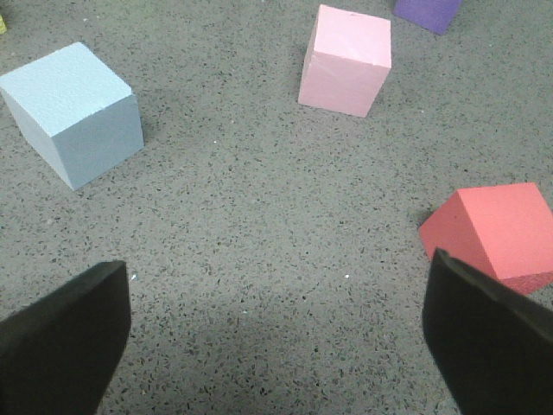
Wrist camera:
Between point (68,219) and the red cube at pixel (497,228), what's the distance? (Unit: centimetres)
approx. 27.7cm

